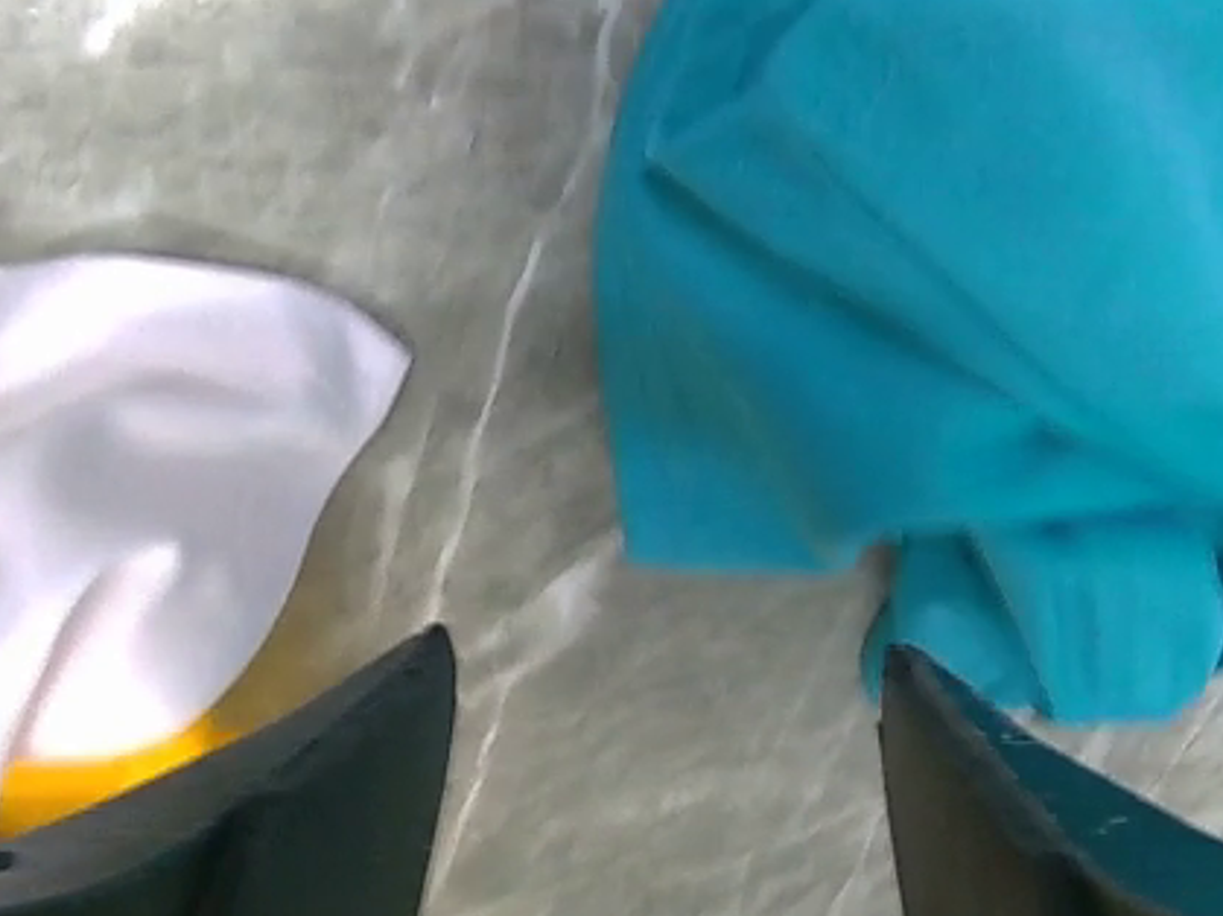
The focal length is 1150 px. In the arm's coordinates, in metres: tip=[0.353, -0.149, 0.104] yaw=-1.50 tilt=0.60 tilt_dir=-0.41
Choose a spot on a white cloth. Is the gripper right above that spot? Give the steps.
White cloth: pixel (62, 471)
Spot straight below the gripper: (549, 465)
Error right in the picture ≈ -0.077 m
Error up in the picture ≈ 0.019 m
Picture right, in the arm's axes = (cos(yaw), sin(yaw)) = (cos(-1.50), sin(-1.50)) = (0.071, -0.997)
Picture up, in the arm's axes = (-sin(yaw), cos(yaw)) = (0.997, 0.071)
Move = error right * picture right + error up * picture up = -0.077 * (0.071, -0.997) + 0.019 * (0.997, 0.071) = (0.013, 0.078) m
Target = tip + move = (0.353, -0.149) + (0.013, 0.078) = (0.366, -0.071) m
Distance to move = sqrt(0.013^2 + 0.078^2) = 0.079 m
Lined up (within 0.02 m)? 0.079 >= 0.02, so no
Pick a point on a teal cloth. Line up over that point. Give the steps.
Teal cloth: pixel (1128, 214)
Spot straight below the gripper: (549, 465)
Error right in the picture ≈ 0.084 m
Error up in the picture ≈ 0.053 m
Picture right, in the arm's axes = (cos(yaw), sin(yaw)) = (cos(-1.50), sin(-1.50)) = (0.071, -0.997)
Picture up, in the arm's axes = (-sin(yaw), cos(yaw)) = (0.997, 0.071)
Move = error right * picture right + error up * picture up = 0.084 * (0.071, -0.997) + 0.053 * (0.997, 0.071) = (0.059, -0.080) m
Target = tip + move = (0.353, -0.149) + (0.059, -0.080) = (0.412, -0.229) m
Distance to move = sqrt(0.059^2 + (-0.080)^2) = 0.099 m
Lined up before the move (within 0.02 m)? 0.099 >= 0.02, so no
